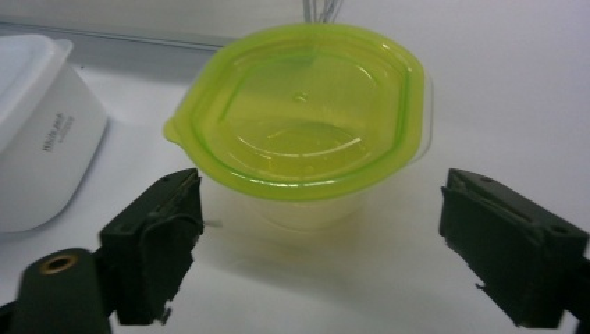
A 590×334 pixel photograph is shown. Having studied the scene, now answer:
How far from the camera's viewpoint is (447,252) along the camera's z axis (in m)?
0.151

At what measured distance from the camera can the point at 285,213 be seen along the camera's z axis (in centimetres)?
16.9

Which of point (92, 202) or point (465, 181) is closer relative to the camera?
point (465, 181)

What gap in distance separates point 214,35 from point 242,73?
11.5cm

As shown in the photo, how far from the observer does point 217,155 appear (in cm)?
12.8

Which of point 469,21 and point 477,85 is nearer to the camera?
point 477,85

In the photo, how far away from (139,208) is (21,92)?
5.97 inches

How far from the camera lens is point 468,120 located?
0.631ft

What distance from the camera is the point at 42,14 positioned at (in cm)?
30.9

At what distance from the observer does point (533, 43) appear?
8.74 inches

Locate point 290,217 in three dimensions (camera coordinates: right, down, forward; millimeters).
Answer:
(-2, 28, 168)

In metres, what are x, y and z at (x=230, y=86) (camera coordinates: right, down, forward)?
(-0.033, -0.041, 0.157)

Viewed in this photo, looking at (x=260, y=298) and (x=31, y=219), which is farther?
(x=31, y=219)

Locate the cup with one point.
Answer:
(299, 118)

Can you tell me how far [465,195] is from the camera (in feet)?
0.271

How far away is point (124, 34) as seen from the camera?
281 millimetres

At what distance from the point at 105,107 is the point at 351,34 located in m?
0.201

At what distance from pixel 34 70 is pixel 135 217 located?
0.549ft
